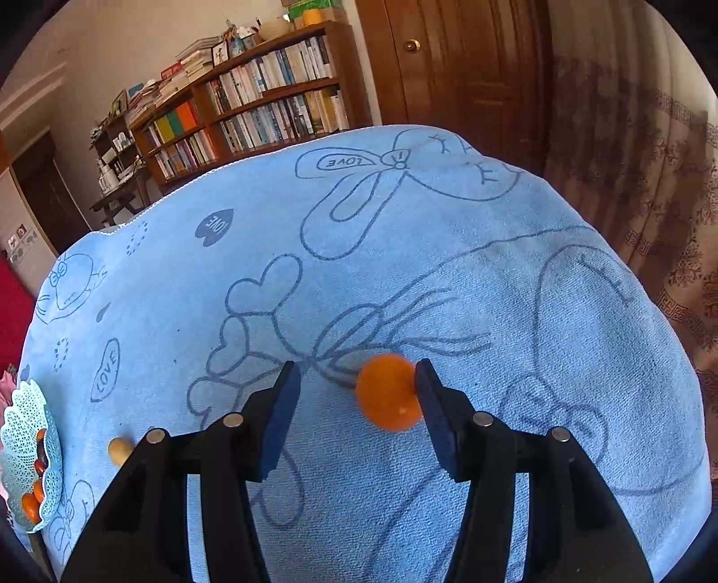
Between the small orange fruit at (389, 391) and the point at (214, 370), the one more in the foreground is the small orange fruit at (389, 391).
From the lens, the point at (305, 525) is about 0.108 m away.
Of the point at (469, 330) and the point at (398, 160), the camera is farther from the point at (398, 160).
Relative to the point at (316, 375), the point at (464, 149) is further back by 0.157 m.
